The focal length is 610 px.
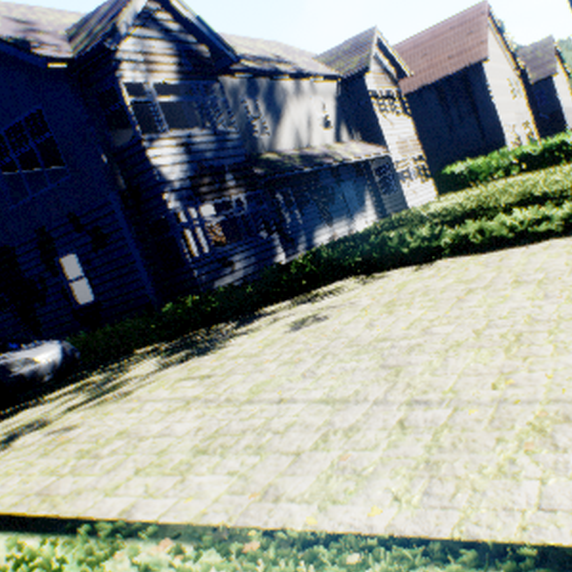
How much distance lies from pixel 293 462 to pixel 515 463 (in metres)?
1.97

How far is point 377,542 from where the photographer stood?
4055mm

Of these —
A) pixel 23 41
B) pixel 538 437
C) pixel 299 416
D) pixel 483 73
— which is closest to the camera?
pixel 538 437

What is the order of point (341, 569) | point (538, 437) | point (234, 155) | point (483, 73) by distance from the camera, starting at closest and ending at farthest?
point (341, 569), point (538, 437), point (234, 155), point (483, 73)

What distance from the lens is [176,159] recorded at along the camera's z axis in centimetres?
1685

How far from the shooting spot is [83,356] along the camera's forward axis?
17.8m

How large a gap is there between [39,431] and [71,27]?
1395 centimetres

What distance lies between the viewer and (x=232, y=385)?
8.37 metres

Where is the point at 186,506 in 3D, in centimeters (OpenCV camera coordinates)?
(-79, 182, 521)

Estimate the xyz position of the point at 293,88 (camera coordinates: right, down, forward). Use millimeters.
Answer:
(431, -8034, 24948)

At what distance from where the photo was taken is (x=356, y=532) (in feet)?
13.6

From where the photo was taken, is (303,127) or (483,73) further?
(483,73)

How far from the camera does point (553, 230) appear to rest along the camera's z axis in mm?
12278

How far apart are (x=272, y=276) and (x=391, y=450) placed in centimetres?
1032

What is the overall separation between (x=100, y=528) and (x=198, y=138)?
13.8 metres

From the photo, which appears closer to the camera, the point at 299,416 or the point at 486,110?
the point at 299,416

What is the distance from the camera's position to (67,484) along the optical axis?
6.53 metres

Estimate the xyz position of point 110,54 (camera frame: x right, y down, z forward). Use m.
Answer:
(-4.19, -5.65, 15.44)

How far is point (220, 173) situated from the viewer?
18164 mm

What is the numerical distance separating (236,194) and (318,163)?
5.26 metres

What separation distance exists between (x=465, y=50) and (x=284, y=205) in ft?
75.0

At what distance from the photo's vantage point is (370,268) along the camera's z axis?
14.9 meters

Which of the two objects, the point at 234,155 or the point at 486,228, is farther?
the point at 234,155
